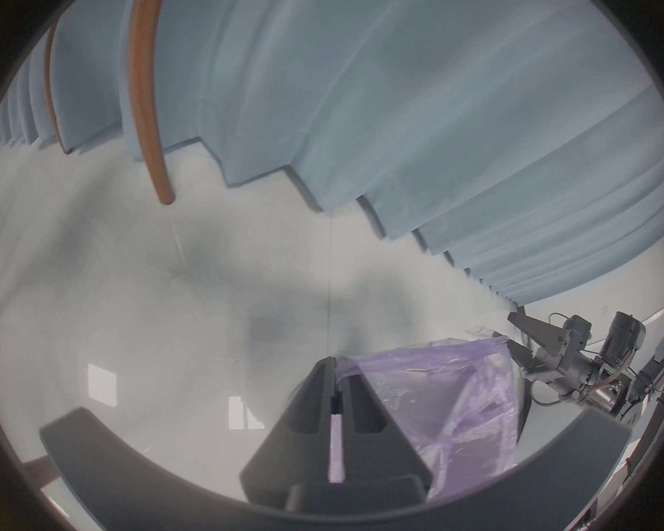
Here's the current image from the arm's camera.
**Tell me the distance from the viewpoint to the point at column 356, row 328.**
34.9 centimetres.

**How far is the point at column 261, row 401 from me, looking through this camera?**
22.2 centimetres.

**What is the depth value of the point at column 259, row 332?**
25.8 centimetres.

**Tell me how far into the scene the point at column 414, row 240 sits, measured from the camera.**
58.1 centimetres.

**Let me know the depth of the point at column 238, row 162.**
24.4 centimetres.

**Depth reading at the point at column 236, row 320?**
24.6 centimetres.

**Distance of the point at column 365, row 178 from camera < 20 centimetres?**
No.

